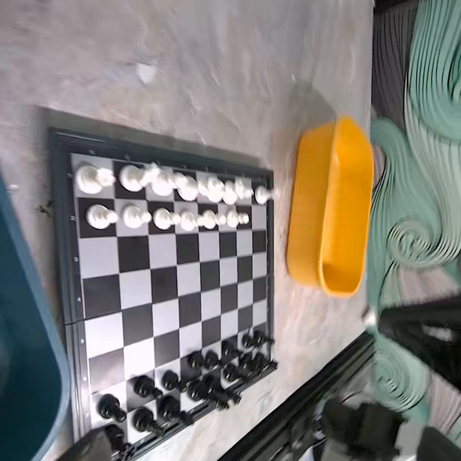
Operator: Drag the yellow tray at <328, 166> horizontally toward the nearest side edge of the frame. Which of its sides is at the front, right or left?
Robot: right
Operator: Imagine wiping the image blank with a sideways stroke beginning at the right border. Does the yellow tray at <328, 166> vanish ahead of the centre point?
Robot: yes
